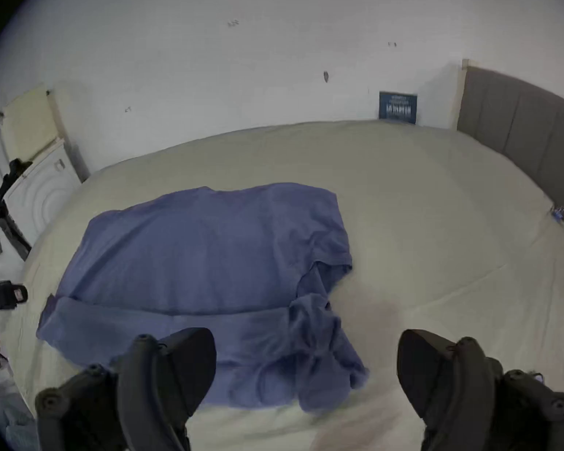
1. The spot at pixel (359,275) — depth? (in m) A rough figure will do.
0.23 m.
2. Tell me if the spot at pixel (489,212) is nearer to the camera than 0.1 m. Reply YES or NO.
NO.
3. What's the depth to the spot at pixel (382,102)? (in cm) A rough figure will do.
71 cm.
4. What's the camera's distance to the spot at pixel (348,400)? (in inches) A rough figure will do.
5 in.
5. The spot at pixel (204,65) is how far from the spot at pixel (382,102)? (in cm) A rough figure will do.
76 cm.
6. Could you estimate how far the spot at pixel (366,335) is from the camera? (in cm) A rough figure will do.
18 cm.
